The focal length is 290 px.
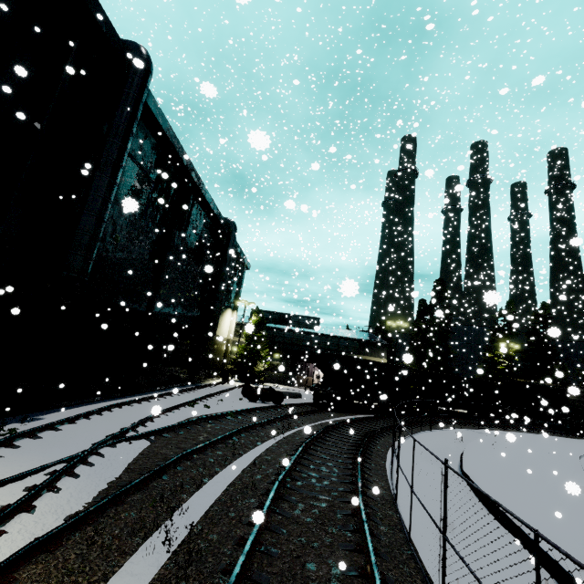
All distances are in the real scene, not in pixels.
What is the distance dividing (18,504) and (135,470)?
2.77 m

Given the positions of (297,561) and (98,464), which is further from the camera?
(98,464)

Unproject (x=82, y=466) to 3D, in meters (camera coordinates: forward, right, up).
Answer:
(6.93, -4.97, -4.15)

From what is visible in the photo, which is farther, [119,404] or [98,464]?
[119,404]

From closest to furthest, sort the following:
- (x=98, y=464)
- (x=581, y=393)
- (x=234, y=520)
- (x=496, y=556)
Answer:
(x=234, y=520) → (x=496, y=556) → (x=98, y=464) → (x=581, y=393)

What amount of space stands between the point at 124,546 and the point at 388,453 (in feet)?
37.9

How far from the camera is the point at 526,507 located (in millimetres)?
8789

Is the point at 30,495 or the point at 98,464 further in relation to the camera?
the point at 98,464

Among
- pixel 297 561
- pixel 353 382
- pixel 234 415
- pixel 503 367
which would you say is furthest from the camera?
pixel 503 367

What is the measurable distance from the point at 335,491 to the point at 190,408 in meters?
10.5

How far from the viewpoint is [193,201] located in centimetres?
2352

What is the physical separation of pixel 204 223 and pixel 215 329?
9792mm

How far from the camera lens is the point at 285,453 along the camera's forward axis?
10.5 meters

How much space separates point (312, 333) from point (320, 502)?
34206 mm

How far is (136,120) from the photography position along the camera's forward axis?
42.3 ft

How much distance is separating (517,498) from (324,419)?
1117 cm

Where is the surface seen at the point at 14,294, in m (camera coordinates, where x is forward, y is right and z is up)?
(10.58, -10.07, -0.08)

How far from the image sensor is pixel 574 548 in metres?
6.74

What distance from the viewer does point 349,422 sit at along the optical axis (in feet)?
59.4

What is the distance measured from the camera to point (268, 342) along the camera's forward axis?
41406 millimetres

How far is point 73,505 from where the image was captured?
550 cm

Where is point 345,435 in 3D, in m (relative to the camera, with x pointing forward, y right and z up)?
(15.00, 2.74, -7.38)

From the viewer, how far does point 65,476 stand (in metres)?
6.32
